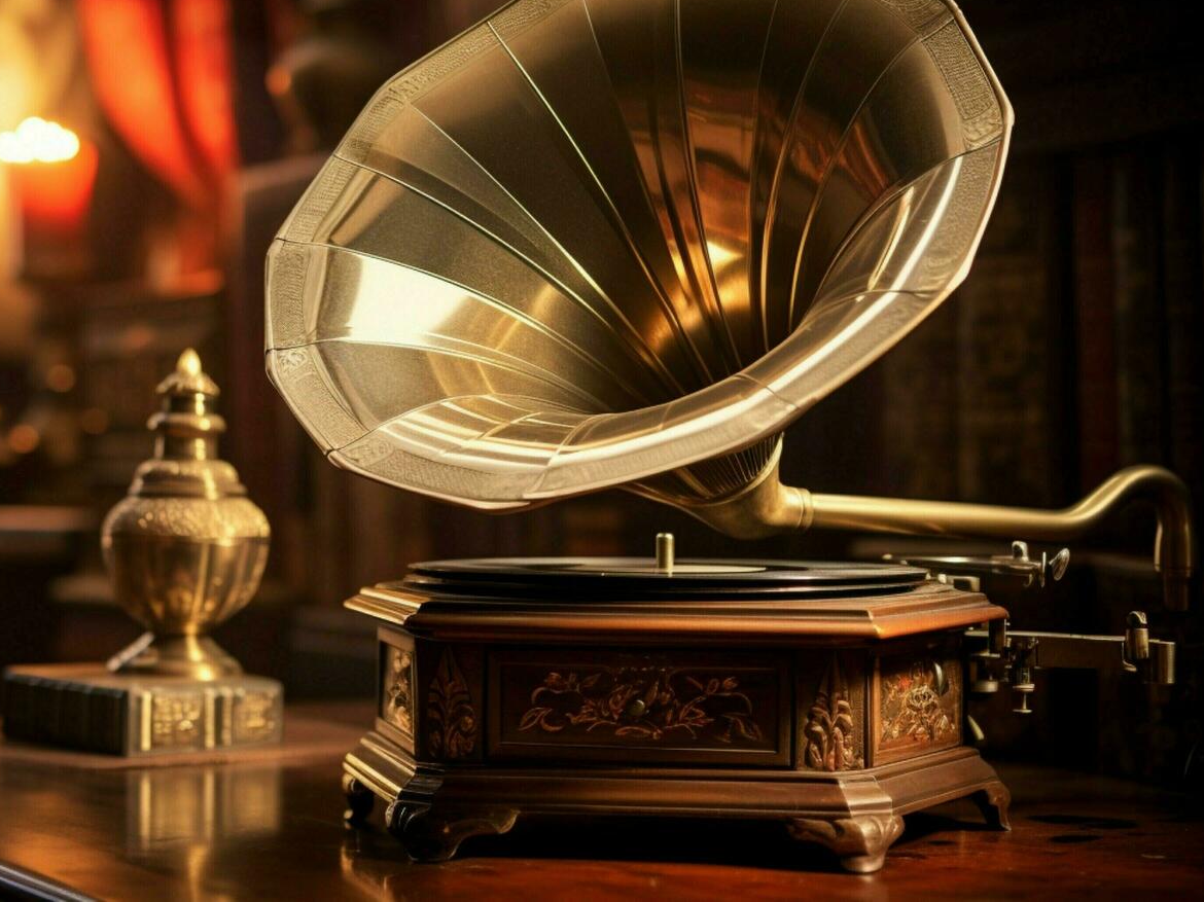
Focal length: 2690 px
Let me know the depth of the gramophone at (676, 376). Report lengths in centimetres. 162.9 centimetres
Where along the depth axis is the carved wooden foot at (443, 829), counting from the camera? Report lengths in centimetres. 143.0 centimetres
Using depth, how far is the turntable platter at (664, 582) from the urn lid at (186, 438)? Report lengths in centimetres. 51.4 centimetres
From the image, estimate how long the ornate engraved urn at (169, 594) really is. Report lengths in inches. 10.7 inches
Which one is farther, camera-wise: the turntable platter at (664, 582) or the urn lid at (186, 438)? the urn lid
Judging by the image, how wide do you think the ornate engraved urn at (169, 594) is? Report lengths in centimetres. 13.0 centimetres
